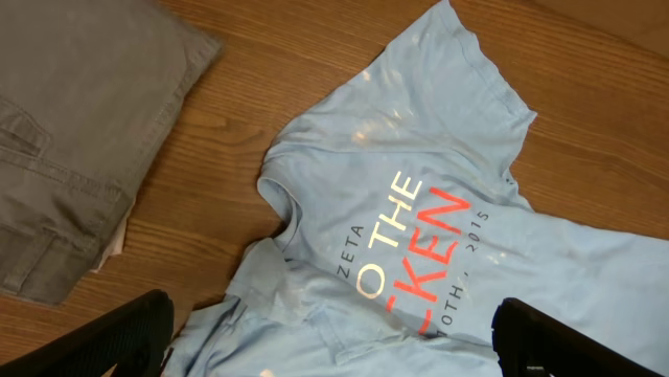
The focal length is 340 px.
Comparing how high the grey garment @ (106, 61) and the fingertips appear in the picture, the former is higher.
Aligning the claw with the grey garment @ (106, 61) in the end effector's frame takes 18.1 cm left and 4.6 cm up.
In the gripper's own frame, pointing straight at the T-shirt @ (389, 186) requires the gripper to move down.
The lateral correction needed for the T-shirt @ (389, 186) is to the right.
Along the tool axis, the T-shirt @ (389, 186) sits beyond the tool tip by 27.3 cm.
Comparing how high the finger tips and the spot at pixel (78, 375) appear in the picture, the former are higher.
